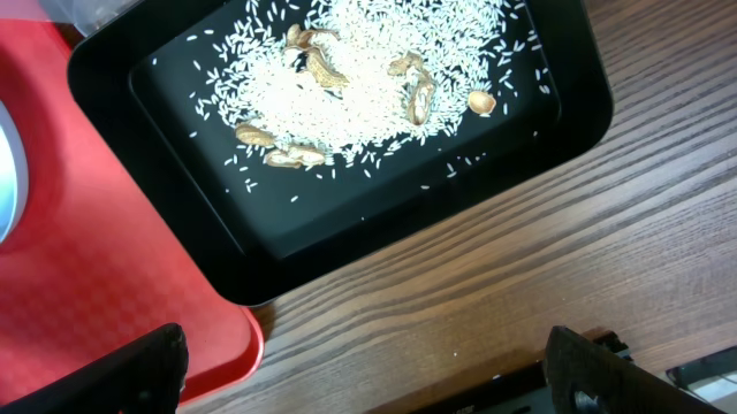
the black tray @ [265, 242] left/right of gripper:
left
the black tray ahead of fingertips along the gripper's pointing direction:
17.1 cm
